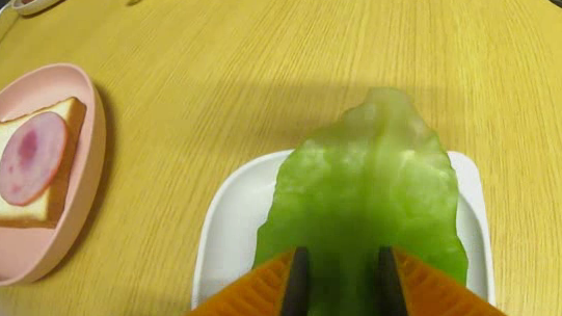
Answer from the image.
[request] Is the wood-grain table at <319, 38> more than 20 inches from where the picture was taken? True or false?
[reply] False
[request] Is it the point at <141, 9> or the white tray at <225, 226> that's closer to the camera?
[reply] the white tray at <225, 226>
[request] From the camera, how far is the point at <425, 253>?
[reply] Roughly 0.140 meters.
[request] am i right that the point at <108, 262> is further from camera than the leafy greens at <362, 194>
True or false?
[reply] True
